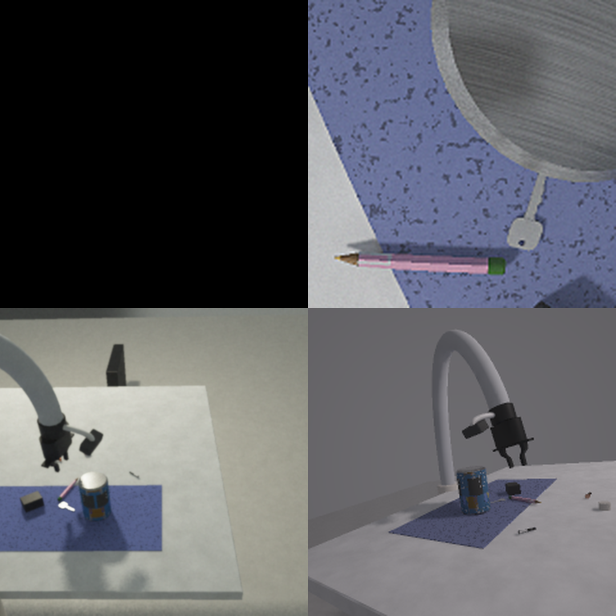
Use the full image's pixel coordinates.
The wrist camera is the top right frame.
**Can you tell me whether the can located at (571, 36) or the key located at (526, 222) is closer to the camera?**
the can

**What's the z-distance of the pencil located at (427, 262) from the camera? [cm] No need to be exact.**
20 cm

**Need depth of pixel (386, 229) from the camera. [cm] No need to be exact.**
20 cm

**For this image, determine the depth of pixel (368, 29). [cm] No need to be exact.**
18 cm

